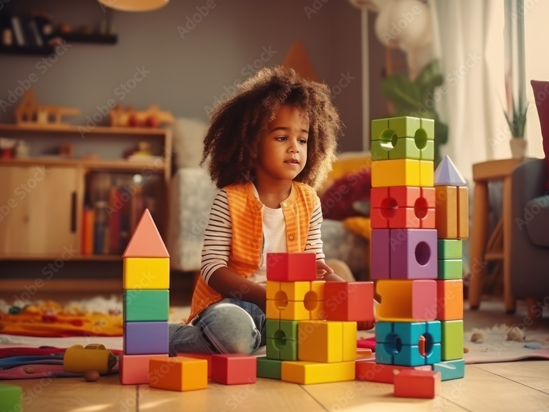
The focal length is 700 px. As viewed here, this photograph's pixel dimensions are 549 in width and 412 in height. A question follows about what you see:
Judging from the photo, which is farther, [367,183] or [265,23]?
[265,23]

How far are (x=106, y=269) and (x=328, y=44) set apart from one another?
7.07 ft

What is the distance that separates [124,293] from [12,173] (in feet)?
10.6

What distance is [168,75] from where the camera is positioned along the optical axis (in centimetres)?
465

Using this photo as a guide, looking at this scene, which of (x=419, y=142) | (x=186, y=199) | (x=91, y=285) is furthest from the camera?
(x=91, y=285)

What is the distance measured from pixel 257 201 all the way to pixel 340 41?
3.42m

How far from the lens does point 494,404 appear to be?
44.3 inches

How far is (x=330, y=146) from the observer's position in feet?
5.77

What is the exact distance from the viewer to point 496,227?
324 cm

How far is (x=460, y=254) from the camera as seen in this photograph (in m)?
1.35

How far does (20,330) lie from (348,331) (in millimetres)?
1166

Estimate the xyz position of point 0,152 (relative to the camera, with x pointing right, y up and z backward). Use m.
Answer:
(-1.66, 0.32, -4.27)

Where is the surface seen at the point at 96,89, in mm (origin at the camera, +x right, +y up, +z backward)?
(-1156, 758, -4557)

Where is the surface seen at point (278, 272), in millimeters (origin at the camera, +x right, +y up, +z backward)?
(8, -128, -1353)

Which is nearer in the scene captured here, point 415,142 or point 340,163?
point 415,142

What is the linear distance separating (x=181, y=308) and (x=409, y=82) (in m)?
1.78

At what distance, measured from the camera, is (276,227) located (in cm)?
165

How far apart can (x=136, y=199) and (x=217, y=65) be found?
1109mm

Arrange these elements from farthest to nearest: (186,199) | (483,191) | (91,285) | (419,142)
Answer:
(91,285)
(186,199)
(483,191)
(419,142)

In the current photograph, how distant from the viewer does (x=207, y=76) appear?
15.4 ft

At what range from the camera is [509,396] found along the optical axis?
3.88 ft

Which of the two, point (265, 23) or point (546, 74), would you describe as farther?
point (265, 23)

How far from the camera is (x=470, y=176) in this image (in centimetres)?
366
